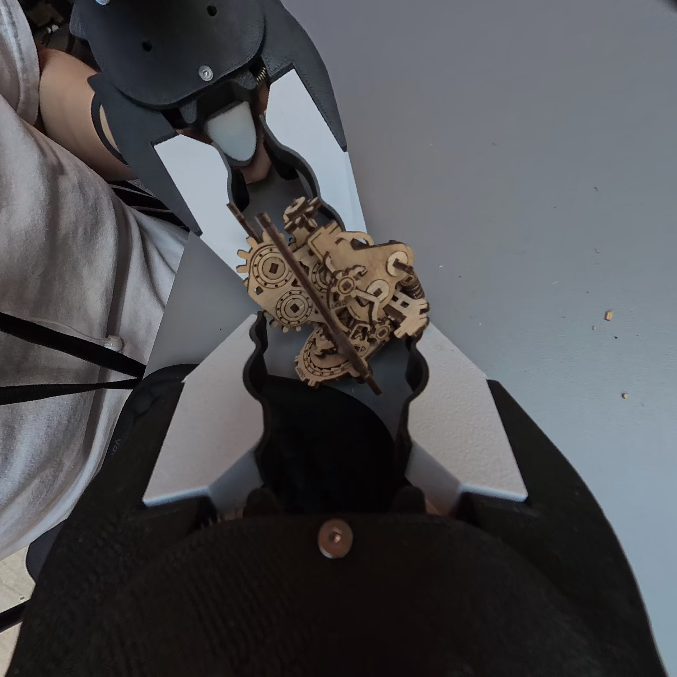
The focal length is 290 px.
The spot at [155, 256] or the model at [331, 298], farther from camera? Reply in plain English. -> It's the spot at [155, 256].
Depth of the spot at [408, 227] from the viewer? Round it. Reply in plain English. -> 17 centimetres.
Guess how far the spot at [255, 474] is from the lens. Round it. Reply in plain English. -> Estimated at 7 centimetres.
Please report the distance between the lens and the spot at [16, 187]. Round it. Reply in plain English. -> Somewhere near 18 centimetres.
